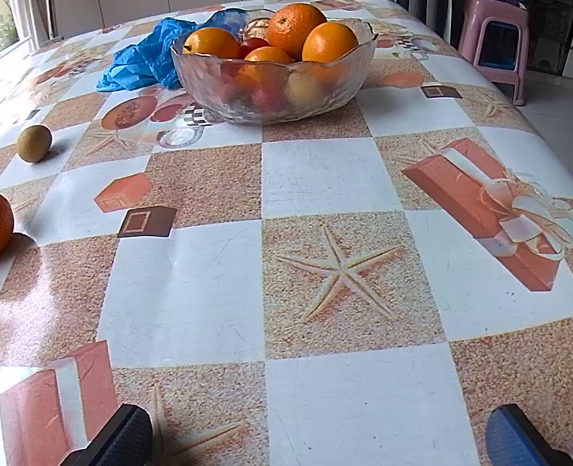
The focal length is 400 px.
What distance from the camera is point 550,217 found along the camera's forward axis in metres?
0.157

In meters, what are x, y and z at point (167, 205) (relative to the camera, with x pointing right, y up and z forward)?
(-0.057, 0.014, 0.184)

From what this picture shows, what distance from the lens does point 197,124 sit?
0.794 ft

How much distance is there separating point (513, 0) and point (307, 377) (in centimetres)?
174.7

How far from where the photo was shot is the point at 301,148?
8.35 inches

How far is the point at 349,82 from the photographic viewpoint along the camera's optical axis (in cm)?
21.4

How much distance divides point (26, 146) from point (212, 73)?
5.39 inches

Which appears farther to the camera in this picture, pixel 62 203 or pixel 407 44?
pixel 407 44

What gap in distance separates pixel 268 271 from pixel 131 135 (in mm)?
151

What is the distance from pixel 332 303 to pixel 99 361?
0.087 m

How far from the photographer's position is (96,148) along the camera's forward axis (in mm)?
234

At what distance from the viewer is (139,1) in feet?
4.344

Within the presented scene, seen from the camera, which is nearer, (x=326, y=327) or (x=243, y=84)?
(x=326, y=327)

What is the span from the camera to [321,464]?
0.098 m

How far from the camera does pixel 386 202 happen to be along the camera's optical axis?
0.175m

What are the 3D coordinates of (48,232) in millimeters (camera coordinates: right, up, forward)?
(-122, 5, 178)

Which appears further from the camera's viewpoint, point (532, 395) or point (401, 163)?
point (401, 163)

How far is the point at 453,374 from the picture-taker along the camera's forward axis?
114 millimetres

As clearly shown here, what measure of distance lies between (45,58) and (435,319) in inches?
24.03

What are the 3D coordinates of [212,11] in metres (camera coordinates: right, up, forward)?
(-0.108, 0.318, 0.497)

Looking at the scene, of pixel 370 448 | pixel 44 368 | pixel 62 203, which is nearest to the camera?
pixel 370 448

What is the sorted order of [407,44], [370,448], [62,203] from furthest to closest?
[407,44] → [62,203] → [370,448]

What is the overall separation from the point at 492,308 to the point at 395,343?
4.1 centimetres
